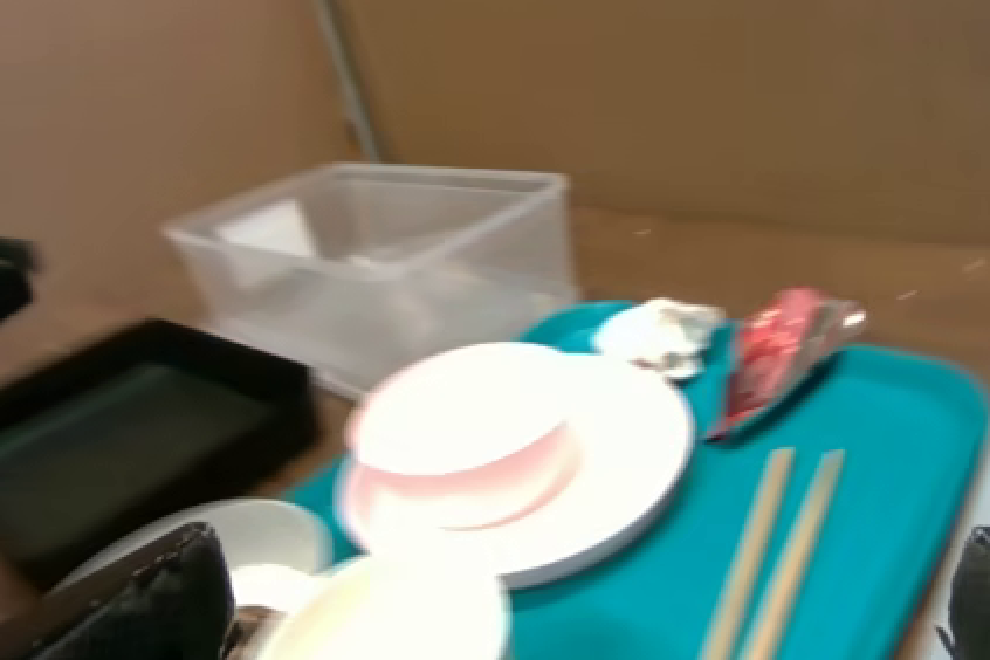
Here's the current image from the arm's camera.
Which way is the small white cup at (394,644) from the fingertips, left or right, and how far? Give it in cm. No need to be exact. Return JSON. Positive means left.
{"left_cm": 6}
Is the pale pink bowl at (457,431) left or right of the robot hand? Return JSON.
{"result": "left"}
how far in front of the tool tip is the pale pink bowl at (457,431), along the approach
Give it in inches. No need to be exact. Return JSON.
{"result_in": 10}
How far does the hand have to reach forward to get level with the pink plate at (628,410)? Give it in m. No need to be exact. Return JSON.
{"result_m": 0.28}
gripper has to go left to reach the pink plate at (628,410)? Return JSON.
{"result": false}
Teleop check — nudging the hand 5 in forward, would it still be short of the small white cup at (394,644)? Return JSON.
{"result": false}
